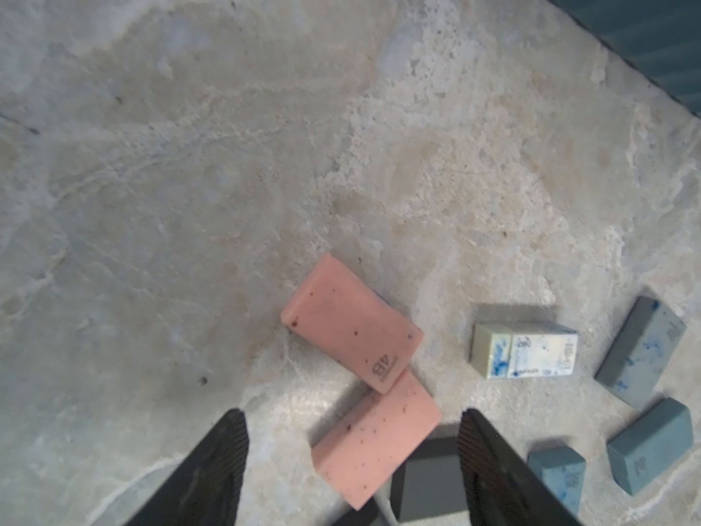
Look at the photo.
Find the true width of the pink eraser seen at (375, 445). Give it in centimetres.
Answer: About 2.6 centimetres.
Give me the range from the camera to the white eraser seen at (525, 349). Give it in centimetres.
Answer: I'd estimate 12.8 centimetres.
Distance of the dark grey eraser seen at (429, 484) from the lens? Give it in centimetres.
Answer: Roughly 12.6 centimetres from the viewpoint.
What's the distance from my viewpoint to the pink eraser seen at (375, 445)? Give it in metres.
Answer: Somewhere near 0.117 metres.
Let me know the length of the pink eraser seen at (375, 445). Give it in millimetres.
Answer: It comes to about 44 millimetres.
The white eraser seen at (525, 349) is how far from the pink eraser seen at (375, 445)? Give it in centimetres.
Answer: Around 6.5 centimetres.
